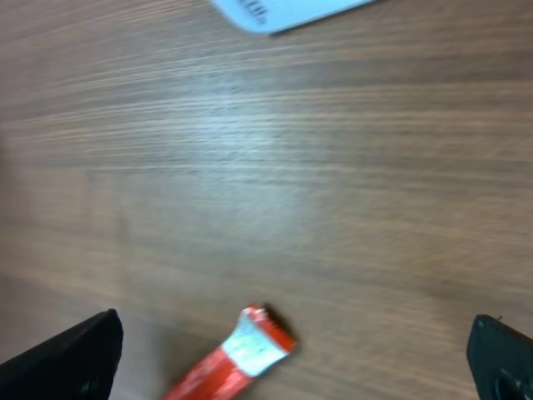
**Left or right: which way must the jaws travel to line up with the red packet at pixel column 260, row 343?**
Left, no doubt.

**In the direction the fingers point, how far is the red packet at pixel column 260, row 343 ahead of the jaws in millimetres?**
Roughly 78 mm.

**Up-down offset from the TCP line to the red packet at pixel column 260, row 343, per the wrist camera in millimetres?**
That's 87 mm down, gripper frame.

